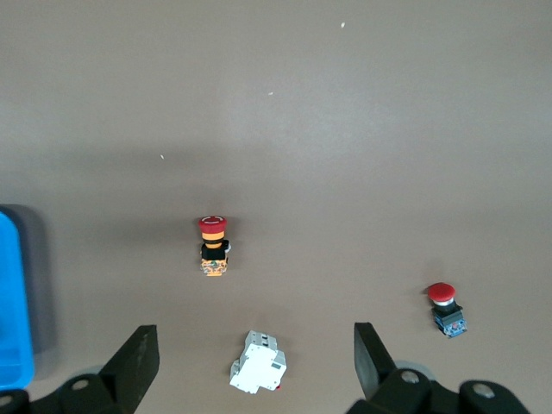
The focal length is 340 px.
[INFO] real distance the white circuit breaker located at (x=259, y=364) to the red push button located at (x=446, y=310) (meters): 0.291
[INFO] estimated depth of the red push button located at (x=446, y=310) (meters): 0.500
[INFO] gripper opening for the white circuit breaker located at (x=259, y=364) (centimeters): 6.9
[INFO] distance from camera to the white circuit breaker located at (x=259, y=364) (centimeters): 48.3
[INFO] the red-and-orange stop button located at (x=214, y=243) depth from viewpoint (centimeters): 44.8
